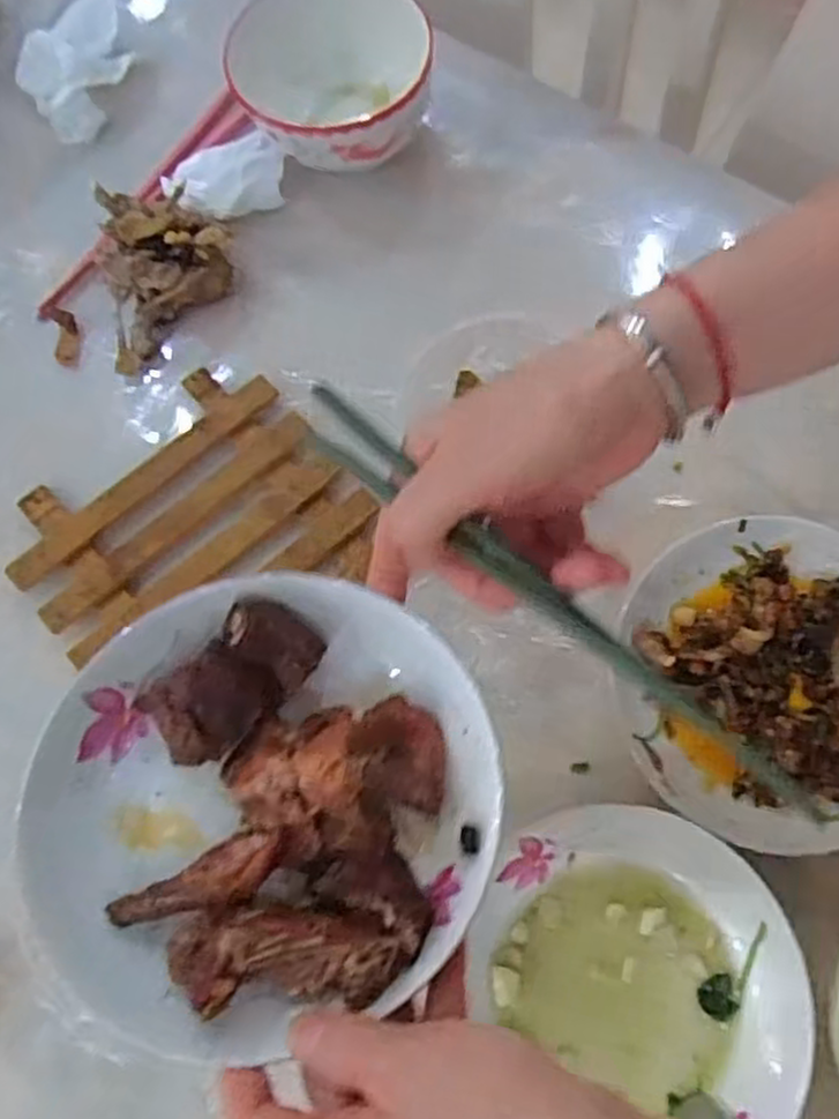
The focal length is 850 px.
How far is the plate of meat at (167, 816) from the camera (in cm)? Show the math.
Endpoints: (259, 574), (259, 1065)
True span ≈ 18.8 cm
Span in the image = 1065 - 574 = 491 px
Distance from the camera = focal length × true span / span in the image = 850 × 18.8 / 491 = 32.5 cm
